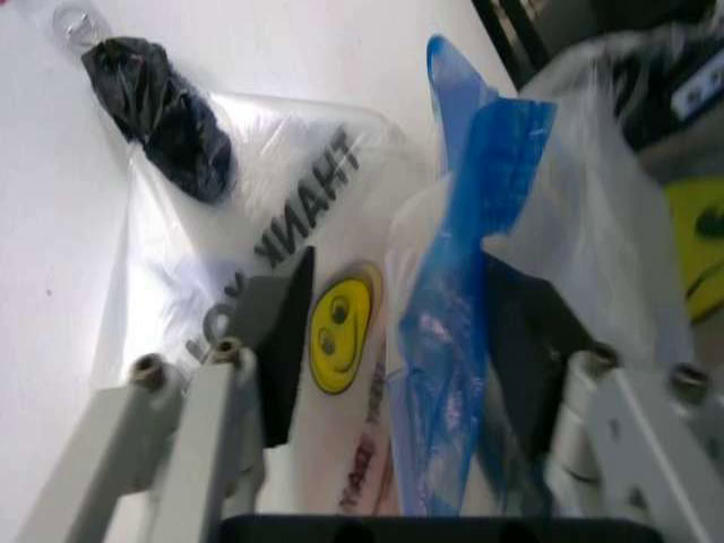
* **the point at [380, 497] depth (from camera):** 0.315 m
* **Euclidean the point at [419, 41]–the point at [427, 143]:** 0.114 m
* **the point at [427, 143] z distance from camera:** 0.499 m
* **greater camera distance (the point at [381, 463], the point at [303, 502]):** the point at [381, 463]
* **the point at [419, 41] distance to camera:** 0.516 m
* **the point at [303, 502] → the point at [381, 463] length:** 0.079 m
